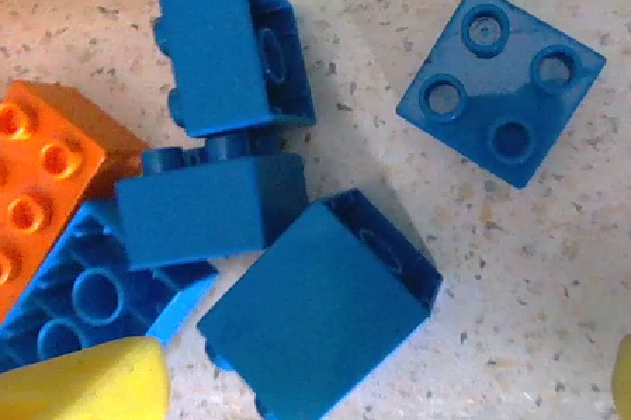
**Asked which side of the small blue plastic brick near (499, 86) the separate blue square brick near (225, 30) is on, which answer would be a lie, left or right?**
Right

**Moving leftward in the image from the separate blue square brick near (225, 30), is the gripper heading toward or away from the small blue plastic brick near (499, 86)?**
Away from

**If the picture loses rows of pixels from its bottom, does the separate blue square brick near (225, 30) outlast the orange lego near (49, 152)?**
Yes

